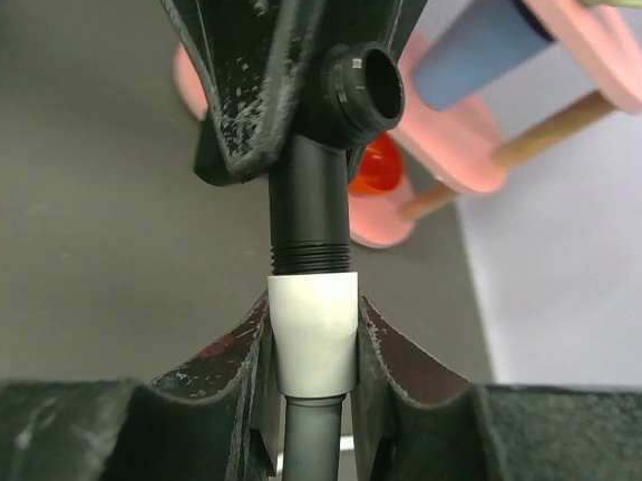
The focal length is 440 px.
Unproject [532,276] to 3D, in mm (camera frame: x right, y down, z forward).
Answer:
(339, 58, 690)

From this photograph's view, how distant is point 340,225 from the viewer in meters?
0.105

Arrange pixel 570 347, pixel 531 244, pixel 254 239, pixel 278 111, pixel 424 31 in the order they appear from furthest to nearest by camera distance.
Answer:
1. pixel 424 31
2. pixel 531 244
3. pixel 570 347
4. pixel 254 239
5. pixel 278 111

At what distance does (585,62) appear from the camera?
0.336 meters

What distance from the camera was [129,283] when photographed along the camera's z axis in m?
0.420

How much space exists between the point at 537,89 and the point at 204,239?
0.621 metres

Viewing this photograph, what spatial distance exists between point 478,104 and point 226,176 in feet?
1.681

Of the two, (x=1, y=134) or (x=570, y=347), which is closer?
(x=1, y=134)

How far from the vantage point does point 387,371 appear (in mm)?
81

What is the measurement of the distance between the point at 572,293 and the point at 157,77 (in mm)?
643

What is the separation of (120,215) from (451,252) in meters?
0.522

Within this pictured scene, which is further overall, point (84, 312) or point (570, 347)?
point (570, 347)

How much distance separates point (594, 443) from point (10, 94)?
53.0 centimetres

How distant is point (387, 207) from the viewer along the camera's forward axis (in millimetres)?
636

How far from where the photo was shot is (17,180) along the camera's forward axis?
39.8cm

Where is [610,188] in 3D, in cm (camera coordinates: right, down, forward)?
(41.9, -7.5, 61.7)

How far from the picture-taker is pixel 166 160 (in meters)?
0.492

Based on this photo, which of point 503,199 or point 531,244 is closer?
point 531,244

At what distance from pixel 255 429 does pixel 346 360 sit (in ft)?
0.085

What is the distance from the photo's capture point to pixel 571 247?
2.127ft

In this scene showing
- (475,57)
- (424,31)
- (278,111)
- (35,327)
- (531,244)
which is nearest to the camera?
(278,111)

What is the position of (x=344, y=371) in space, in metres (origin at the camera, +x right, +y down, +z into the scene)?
(0.006, 0.031, 0.102)

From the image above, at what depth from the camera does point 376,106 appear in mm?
104
